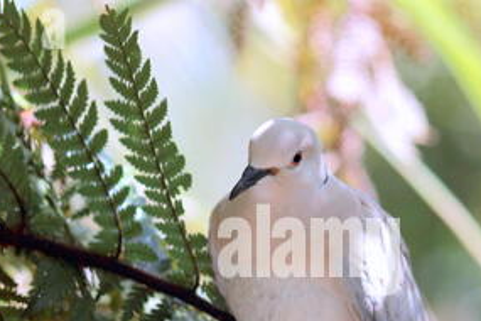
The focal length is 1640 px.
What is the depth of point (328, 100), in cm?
91.8
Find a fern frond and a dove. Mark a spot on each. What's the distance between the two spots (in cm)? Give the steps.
Fern frond: at (147, 141), depth ≈ 77.5 cm
Dove: at (323, 281), depth ≈ 85.9 cm
Gap in the image plane ≈ 10.7 cm
Depth gap = 85.9 − 77.5 = 8.4 cm
Straight-line distance = √(gap in the image plane² + depth gap²) = √(10.7² + 8.4²) = 13.6 cm
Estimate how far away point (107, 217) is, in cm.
80.2
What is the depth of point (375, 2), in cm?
95.1
